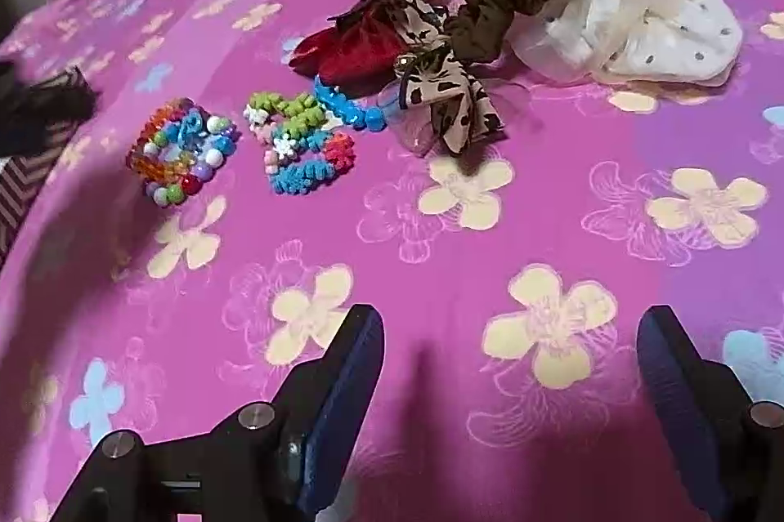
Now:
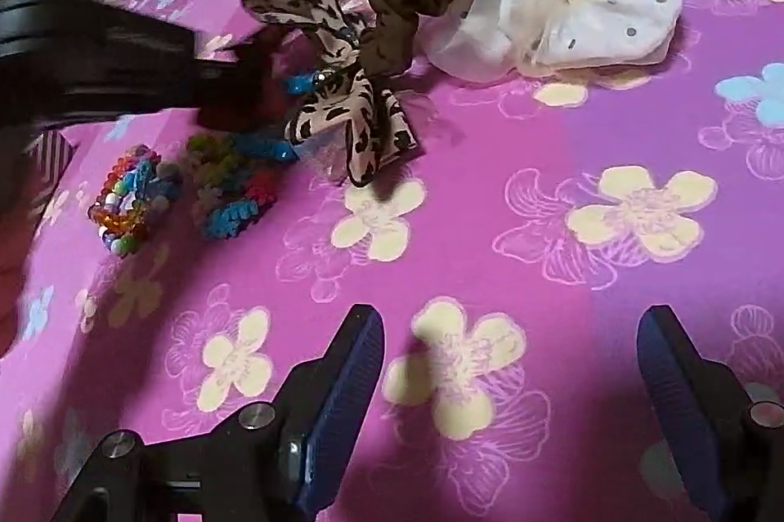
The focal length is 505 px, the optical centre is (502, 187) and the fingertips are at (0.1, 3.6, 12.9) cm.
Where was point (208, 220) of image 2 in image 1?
[277, 176]
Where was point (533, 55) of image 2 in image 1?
[610, 65]
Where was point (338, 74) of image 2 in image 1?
[430, 54]
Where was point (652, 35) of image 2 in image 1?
[717, 62]
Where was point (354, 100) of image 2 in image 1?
[459, 77]
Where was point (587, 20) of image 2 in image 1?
[664, 41]
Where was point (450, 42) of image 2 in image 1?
[539, 41]
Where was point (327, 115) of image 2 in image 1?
[437, 87]
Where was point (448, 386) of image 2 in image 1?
[547, 341]
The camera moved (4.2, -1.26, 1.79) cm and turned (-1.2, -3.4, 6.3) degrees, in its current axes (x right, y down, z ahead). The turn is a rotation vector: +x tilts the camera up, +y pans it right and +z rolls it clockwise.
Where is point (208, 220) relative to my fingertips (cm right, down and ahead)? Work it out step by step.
In image 1: (277, 176)
Lens distortion: too large to triangulate
Estimated depth ≈ 19.6 cm
Right of the camera ≈ -13.1 cm
Down from the camera ≈ 1.5 cm
From the fingertips = (right, down, depth) - fingertips = (-13.1, 1.5, 19.6) - (0.1, 3.6, 12.9) = (-13.2, -2.1, 6.7) cm
Between the fingers? no
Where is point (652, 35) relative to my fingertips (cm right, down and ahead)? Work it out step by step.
In image 1: (717, 62)
Lens distortion: too large to triangulate
Estimated depth ≈ 17.5 cm
Right of the camera ≈ 5.5 cm
Down from the camera ≈ -5.6 cm
From the fingertips = (right, down, depth) - fingertips = (5.5, -5.6, 17.5) - (0.1, 3.6, 12.9) = (5.4, -9.2, 4.6) cm
Between the fingers? no
